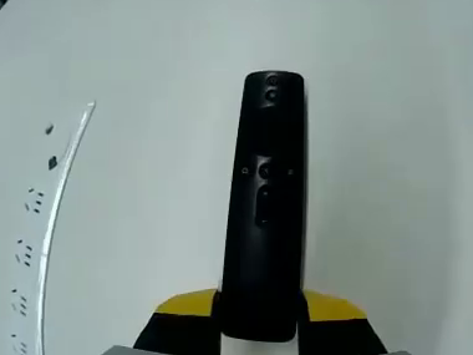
Estimate the distance between the camera and the black remote control seen at (263, 264).

The camera is 11.4 cm from the black remote control seen at (263, 264).

Is the black remote control seen at (263, 264) more than 7 cm wide, edge to edge? Write 1 for yes and 0 for no.

0

